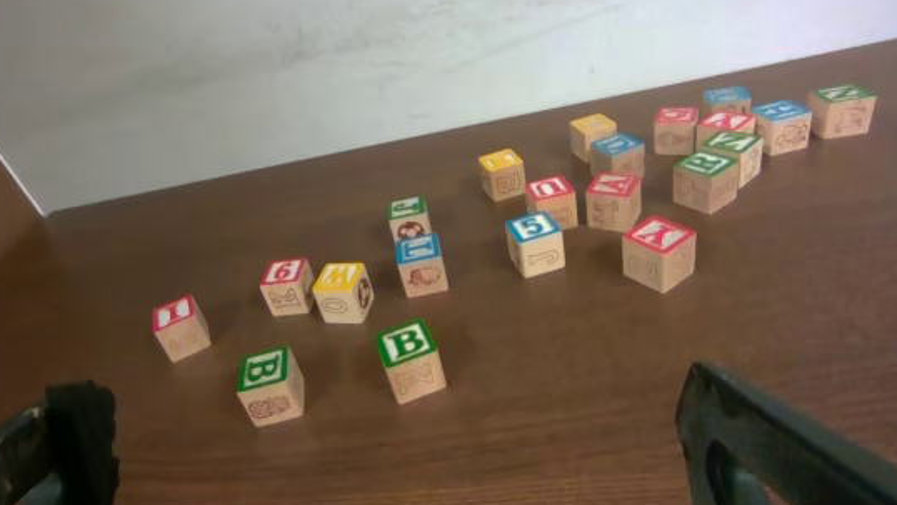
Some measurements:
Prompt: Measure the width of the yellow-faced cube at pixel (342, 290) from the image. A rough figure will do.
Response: 4 centimeters

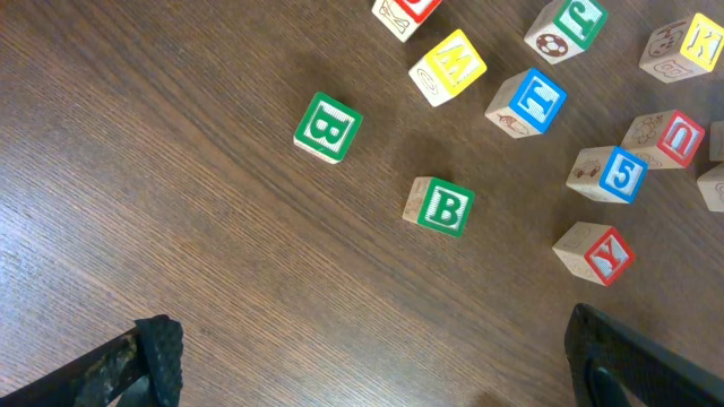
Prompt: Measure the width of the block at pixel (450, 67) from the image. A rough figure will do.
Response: 4 centimeters

